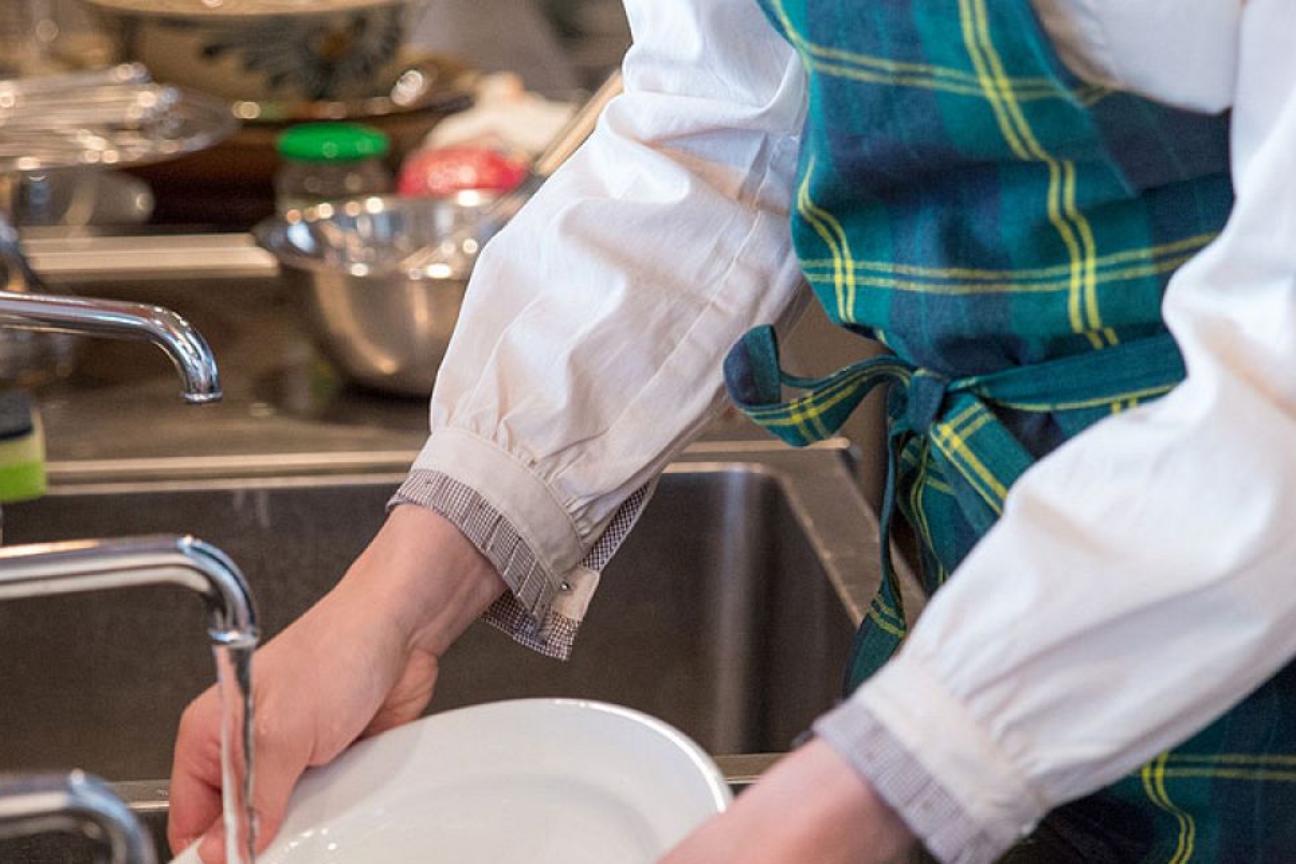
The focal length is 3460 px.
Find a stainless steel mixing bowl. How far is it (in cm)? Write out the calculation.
Location: (372, 285)
Endpoints: (325, 204), (430, 393)
Apparent size = √((430 - 325)² + (393 - 204)²) = 216 px
Real size ≈ 13.5 cm
Distance from the camera = focal length · real size / apparent size = 3460 · 13.5 / 216 = 216.2 cm
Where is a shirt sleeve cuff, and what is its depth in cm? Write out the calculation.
Location: (519, 536)
Endpoints: (430, 442), (587, 610)
Apparent size = √((587 - 430)² + (610 - 442)²) = 230 px
Real size ≈ 10.6 cm
Distance from the camera = focal length · real size / apparent size = 3460 · 10.6 / 230 = 159.5 cm
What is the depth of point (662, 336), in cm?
162.7
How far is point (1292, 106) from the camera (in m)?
1.306
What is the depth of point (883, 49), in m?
1.461
